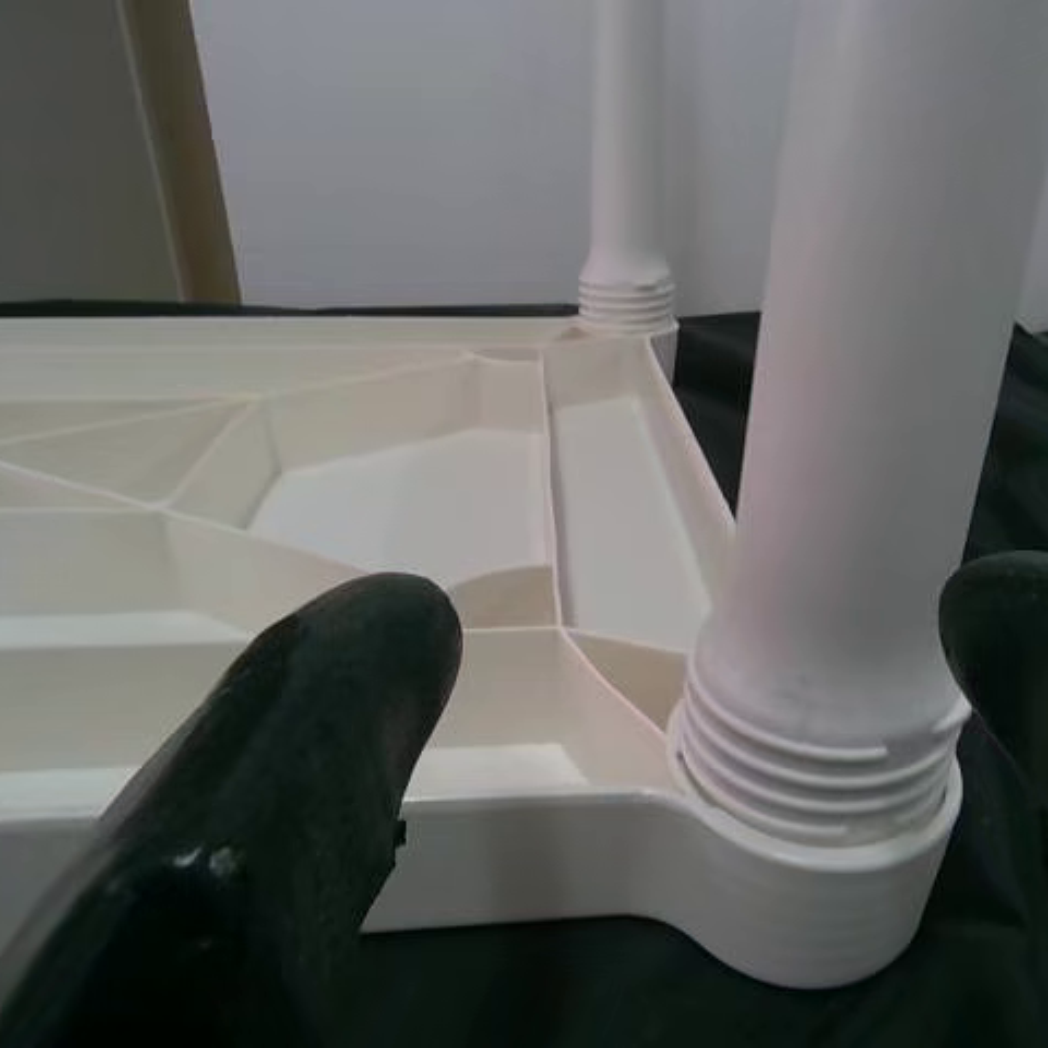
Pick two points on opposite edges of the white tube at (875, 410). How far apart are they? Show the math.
Real size ≈ 3.4 cm
Edges: (755, 390), (988, 429)
Apparent size = sqrt((988 - 755)^2 + (429 - 390)^2) = 236 px
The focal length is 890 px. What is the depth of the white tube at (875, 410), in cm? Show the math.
Distance from the camera = focal length * real size / apparent size = 890 * 3.4 / 236 = 12.8 cm
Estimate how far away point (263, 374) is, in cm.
33.0
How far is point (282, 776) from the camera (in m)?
0.063
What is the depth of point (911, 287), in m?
0.115
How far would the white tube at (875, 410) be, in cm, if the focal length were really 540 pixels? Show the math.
Distance from the camera = focal length * real size / apparent size = 540 * 3.4 / 236 = 7.8 cm
